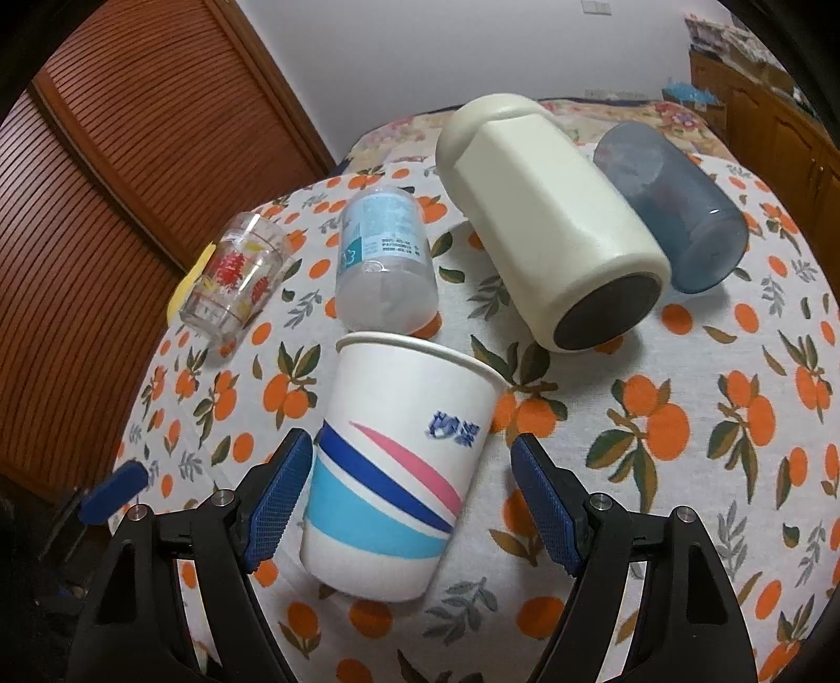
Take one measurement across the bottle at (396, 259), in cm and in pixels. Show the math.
Real span ≈ 5.0 cm
Endpoints: (338, 256), (433, 262)
Apparent span = √((433 − 338)² + (262 − 256)²) = 95 px
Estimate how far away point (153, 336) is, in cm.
62.0
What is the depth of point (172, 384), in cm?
25.6
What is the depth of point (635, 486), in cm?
10.4
